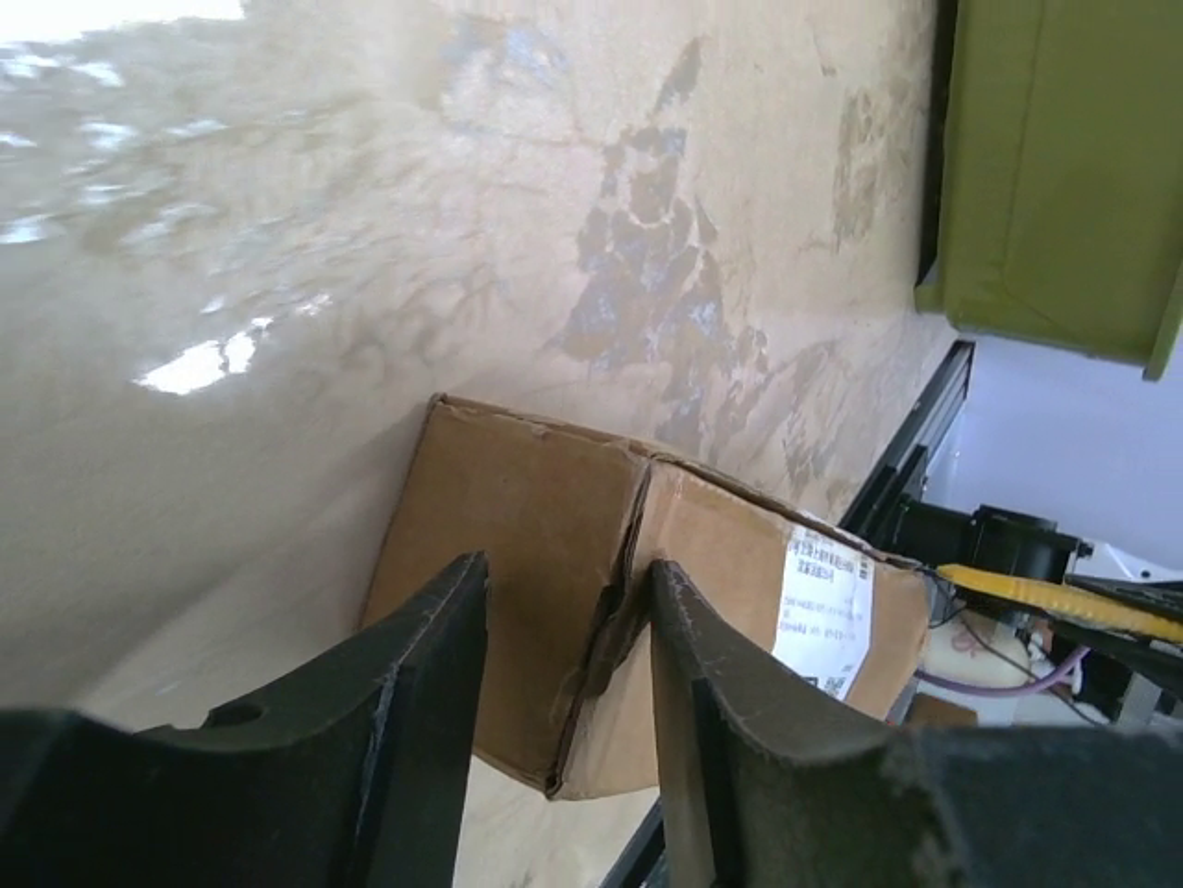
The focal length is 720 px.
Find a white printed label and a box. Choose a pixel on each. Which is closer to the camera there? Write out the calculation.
White printed label: pixel (823, 629), depth ≈ 21.4 cm
Box: pixel (573, 507), depth ≈ 14.3 cm
Compare the depths: 14.3 < 21.4
Closer to the camera: box
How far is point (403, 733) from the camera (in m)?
0.081
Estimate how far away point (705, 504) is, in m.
0.153
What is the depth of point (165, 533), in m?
0.136
